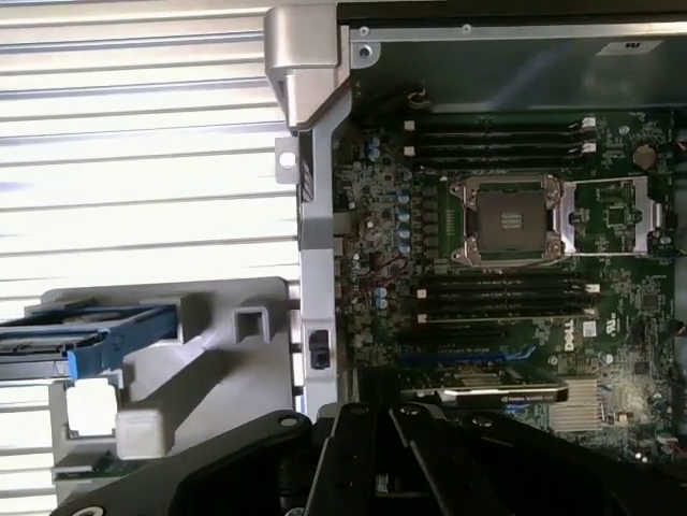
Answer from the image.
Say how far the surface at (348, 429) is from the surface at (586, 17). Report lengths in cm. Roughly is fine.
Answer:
About 22 cm
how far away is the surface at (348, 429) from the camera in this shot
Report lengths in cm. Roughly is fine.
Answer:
About 10 cm
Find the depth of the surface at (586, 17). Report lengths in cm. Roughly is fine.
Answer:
About 20 cm
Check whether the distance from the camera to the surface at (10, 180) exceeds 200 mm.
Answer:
Yep
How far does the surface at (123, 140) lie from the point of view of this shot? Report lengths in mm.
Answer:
About 374 mm
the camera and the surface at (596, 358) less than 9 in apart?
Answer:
Nope
